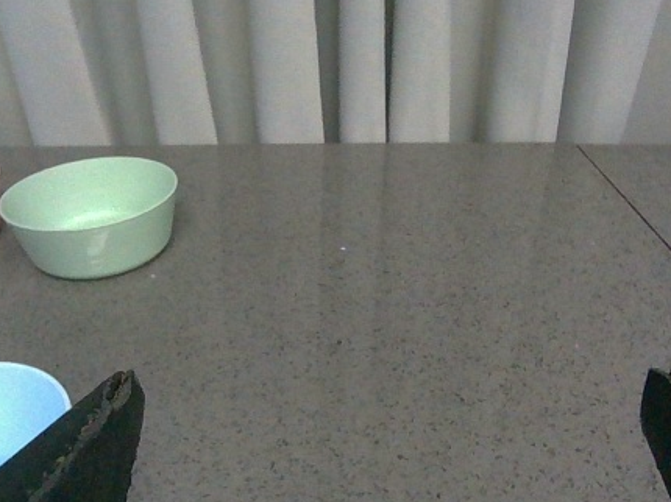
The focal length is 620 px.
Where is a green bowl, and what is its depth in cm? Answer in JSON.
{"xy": [91, 233], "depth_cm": 37.7}
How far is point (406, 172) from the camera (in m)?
0.559
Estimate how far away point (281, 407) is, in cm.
30.6
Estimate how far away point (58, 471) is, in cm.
7.3
